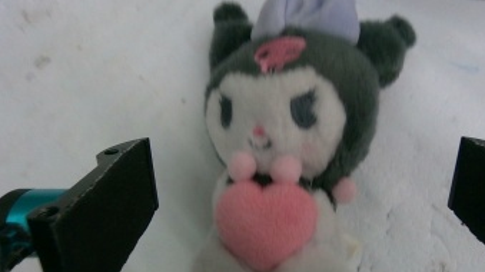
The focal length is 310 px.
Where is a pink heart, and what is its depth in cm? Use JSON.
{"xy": [265, 216], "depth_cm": 8.7}
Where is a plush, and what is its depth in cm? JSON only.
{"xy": [304, 66], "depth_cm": 9.6}
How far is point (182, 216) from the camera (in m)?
0.14
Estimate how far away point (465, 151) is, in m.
0.09
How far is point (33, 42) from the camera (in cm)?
17.0
